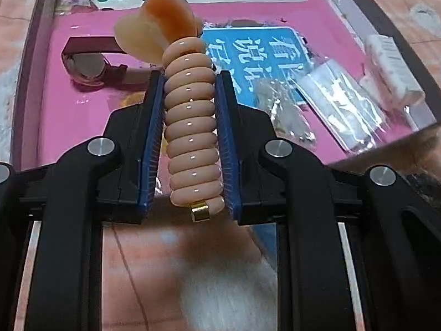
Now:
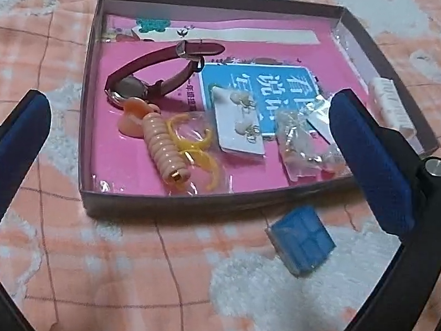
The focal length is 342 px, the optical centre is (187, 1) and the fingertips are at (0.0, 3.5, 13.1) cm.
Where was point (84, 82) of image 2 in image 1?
[23, 61]
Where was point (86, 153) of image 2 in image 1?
[26, 142]
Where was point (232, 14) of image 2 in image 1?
out of view
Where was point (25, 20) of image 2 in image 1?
out of view
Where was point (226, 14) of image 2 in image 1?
out of view
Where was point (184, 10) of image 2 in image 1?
out of view
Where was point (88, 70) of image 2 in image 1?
[30, 47]
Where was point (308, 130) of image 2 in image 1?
[296, 102]
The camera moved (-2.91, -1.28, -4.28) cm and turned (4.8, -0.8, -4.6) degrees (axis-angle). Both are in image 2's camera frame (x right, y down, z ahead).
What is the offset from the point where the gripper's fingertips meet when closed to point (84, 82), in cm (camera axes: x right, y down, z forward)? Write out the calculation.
Match in image 1: (23, 61)
Lens distortion: too large to triangulate
Depth by eye ≈ 23.5 cm
Right of the camera ≈ -7.5 cm
Down from the camera ≈ 5.9 cm
From the fingertips = (right, down, depth) - fingertips = (-7.5, 5.9, 23.5) - (0.0, 3.5, 13.1) = (-7.5, 2.4, 10.4) cm
Between the fingers? no
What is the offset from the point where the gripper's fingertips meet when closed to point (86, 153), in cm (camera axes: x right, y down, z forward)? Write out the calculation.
Match in image 1: (26, 142)
Lens distortion: too large to triangulate
Depth by eye ≈ 20.4 cm
Right of the camera ≈ -6.7 cm
Down from the camera ≈ 10.1 cm
From the fingertips = (right, down, depth) - fingertips = (-6.7, 10.1, 20.4) - (0.0, 3.5, 13.1) = (-6.7, 6.6, 7.3) cm
Between the fingers? no
